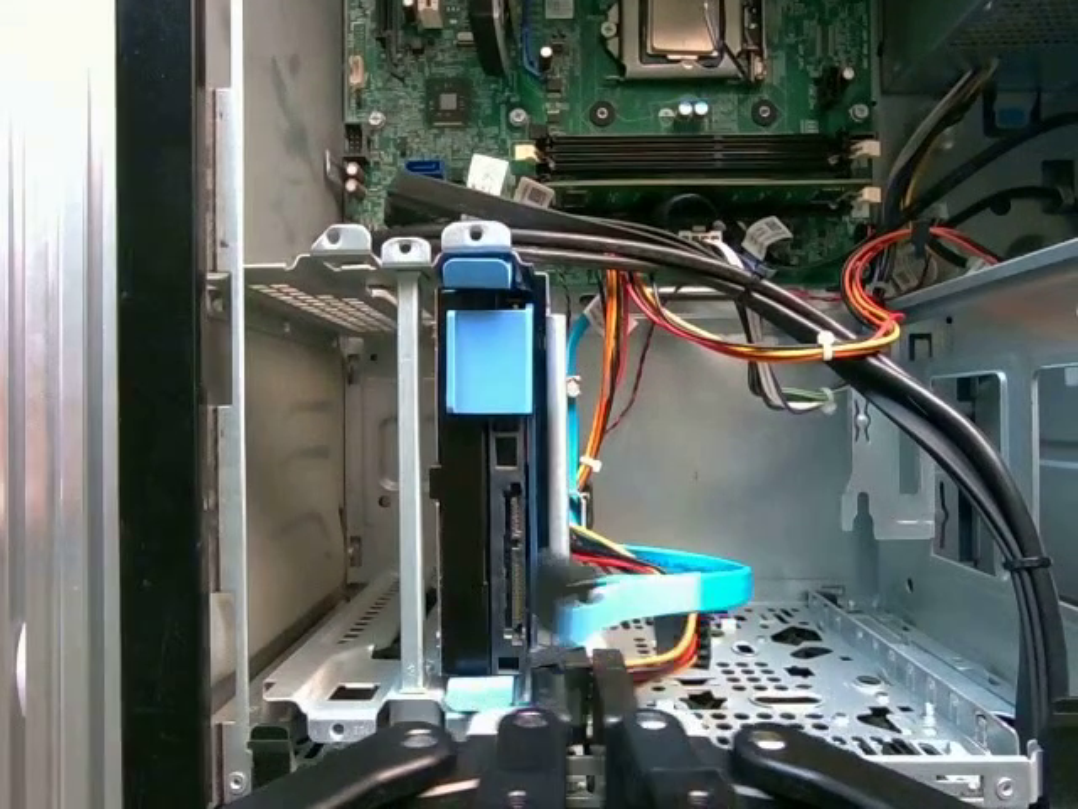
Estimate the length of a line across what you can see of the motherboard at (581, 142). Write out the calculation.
Actual size ≈ 23.4 cm
Opposite edges: (346, 142), (873, 142)
Apparent size = 873 − 346 = 527 px
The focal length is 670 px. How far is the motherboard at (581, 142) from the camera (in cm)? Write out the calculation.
Distance = focal length × actual size ÷ apparent size = 670 × 23.4 ÷ 527 = 29.7 cm
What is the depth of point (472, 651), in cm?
17.1
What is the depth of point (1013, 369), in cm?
21.4
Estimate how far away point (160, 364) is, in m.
0.151
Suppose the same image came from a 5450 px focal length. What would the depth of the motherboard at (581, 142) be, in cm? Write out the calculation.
Distance = focal length × actual size ÷ apparent size = 5450 × 23.4 ÷ 527 = 242.0 cm
